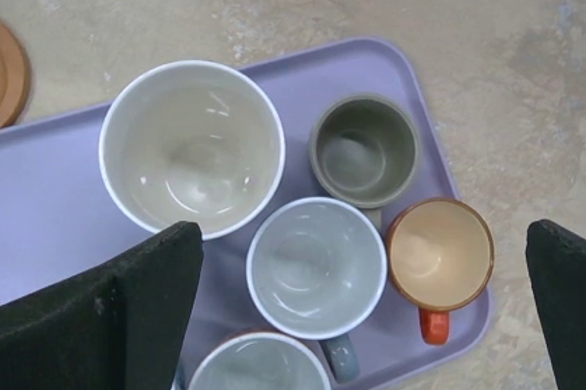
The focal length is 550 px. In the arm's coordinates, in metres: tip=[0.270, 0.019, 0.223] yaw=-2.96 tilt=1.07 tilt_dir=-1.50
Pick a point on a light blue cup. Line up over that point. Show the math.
Light blue cup: pixel (316, 262)
Spot straight below the gripper: (302, 251)
Error right in the image ≈ 0.009 m
Error up in the image ≈ -0.007 m
Image right, in the arm's axes = (cos(yaw), sin(yaw)) = (cos(-2.96), sin(-2.96)) = (-0.984, -0.181)
Image up, in the arm's axes = (-sin(yaw), cos(yaw)) = (0.181, -0.984)
Move = error right × image right + error up × image up = 0.009 × (-0.984, -0.181) + (-0.007) × (0.181, -0.984) = (-0.010, 0.005) m
Target = tip + move = (0.270, 0.019) + (-0.010, 0.005) = (0.260, 0.024) m
Distance to move = √((-0.010)² + 0.005²) = 0.011 m
Lined up before the move (within 0.02 m)? 0.011 < 0.02, so yes
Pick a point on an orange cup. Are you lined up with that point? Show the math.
Orange cup: pixel (439, 242)
Spot straight below the gripper: (302, 251)
Error right in the image ≈ 0.087 m
Error up in the image ≈ 0.005 m
Image right, in the arm's axes = (cos(yaw), sin(yaw)) = (cos(-2.96), sin(-2.96)) = (-0.984, -0.181)
Image up, in the arm's axes = (-sin(yaw), cos(yaw)) = (0.181, -0.984)
Move = error right × image right + error up × image up = 0.087 × (-0.984, -0.181) + 0.005 × (0.181, -0.984) = (-0.085, -0.021) m
Target = tip + move = (0.270, 0.019) + (-0.085, -0.021) = (0.185, -0.002) m
Distance to move = √((-0.085)² + (-0.021)²) = 0.088 m
Lined up (within 0.02 m)? 0.088 ≥ 0.02, so no
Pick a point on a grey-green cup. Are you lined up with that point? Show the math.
Grey-green cup: pixel (365, 143)
Spot straight below the gripper: (302, 251)
Error right in the image ≈ 0.040 m
Error up in the image ≈ 0.071 m
Image right, in the arm's axes = (cos(yaw), sin(yaw)) = (cos(-2.96), sin(-2.96)) = (-0.984, -0.181)
Image up, in the arm's axes = (-sin(yaw), cos(yaw)) = (0.181, -0.984)
Move = error right × image right + error up × image up = 0.040 × (-0.984, -0.181) + 0.071 × (0.181, -0.984) = (-0.027, -0.077) m
Target = tip + move = (0.270, 0.019) + (-0.027, -0.077) = (0.243, -0.058) m
Distance to move = √((-0.027)² + (-0.077)²) = 0.082 m
Lined up (within 0.02 m)? 0.082 ≥ 0.02, so no
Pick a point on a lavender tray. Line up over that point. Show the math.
Lavender tray: pixel (17, 214)
Spot straight below the gripper: (302, 251)
Error right in the image ≈ -0.169 m
Error up in the image ≈ 0.022 m
Image right, in the arm's axes = (cos(yaw), sin(yaw)) = (cos(-2.96), sin(-2.96)) = (-0.984, -0.181)
Image up, in the arm's axes = (-sin(yaw), cos(yaw)) = (0.181, -0.984)
Move = error right × image right + error up × image up = -0.169 × (-0.984, -0.181) + 0.022 × (0.181, -0.984) = (0.170, 0.009) m
Target = tip + move = (0.270, 0.019) + (0.170, 0.009) = (0.440, 0.028) m
Distance to move = √(0.170² + 0.009²) = 0.170 m
Lined up before the move (within 0.02 m)? 0.170 ≥ 0.02, so no
